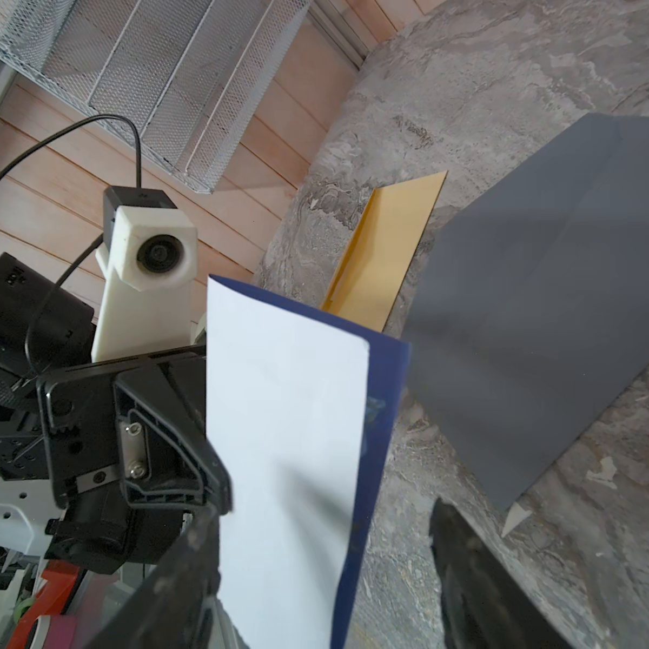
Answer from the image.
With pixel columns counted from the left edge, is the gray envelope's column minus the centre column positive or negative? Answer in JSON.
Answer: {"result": "positive"}
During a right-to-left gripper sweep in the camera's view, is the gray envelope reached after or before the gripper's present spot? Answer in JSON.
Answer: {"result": "before"}
